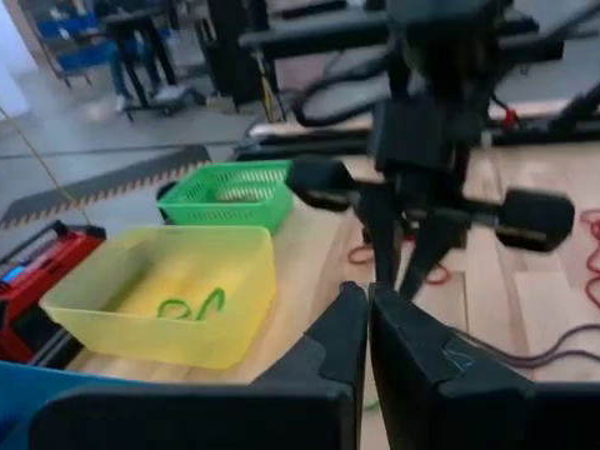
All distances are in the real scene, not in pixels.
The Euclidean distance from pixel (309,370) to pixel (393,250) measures 21.1 cm.
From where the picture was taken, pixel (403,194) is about 25.9 cm away.
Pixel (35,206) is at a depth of 302.3 cm.
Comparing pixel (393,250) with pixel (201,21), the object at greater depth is pixel (201,21).
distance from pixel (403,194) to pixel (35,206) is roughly 338.6 cm
